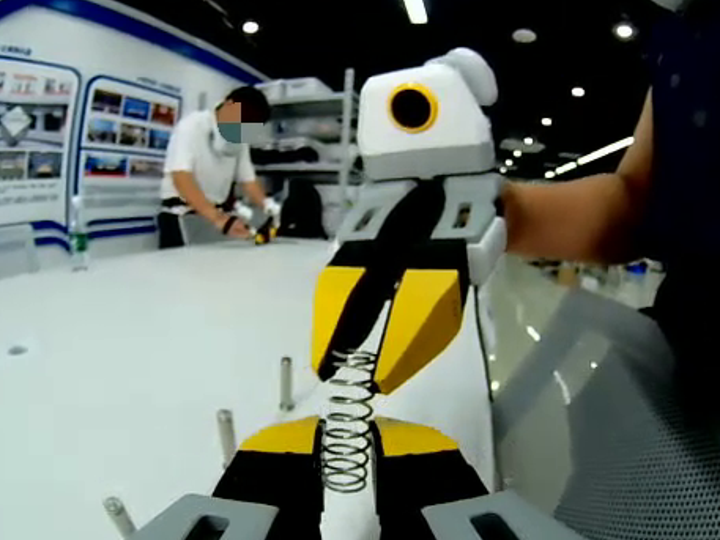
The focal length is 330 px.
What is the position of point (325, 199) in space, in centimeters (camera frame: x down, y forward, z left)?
(-55.6, 256.9, 26.9)

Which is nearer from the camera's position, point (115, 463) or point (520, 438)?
point (115, 463)

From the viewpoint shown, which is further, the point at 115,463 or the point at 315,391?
the point at 315,391

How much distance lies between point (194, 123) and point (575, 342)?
1548 mm

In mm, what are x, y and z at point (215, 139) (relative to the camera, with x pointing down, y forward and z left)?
(-597, 1334, 655)

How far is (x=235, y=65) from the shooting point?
2.79 metres

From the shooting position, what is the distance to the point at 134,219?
214.7 cm

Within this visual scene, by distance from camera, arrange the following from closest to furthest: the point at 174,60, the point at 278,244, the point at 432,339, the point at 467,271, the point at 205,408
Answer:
1. the point at 432,339
2. the point at 467,271
3. the point at 205,408
4. the point at 278,244
5. the point at 174,60

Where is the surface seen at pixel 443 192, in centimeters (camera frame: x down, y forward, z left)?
(-4.2, 17.6, -4.6)

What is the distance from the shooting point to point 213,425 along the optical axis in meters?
0.27

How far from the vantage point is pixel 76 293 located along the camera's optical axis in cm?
55.2

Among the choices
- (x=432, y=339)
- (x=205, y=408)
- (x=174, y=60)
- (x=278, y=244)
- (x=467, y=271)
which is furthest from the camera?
(x=174, y=60)

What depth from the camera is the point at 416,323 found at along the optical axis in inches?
4.23

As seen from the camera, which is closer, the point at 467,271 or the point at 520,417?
the point at 467,271

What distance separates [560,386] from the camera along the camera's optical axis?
26.5 centimetres

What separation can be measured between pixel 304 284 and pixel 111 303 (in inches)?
18.66

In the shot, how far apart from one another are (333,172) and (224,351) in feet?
7.25

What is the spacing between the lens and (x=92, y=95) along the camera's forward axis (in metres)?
1.48

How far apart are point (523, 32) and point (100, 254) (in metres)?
4.19

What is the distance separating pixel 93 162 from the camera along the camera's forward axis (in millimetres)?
1674

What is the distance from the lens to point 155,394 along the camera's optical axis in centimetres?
29.7

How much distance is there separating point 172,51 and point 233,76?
2.861ft

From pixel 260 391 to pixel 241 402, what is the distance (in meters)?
0.03
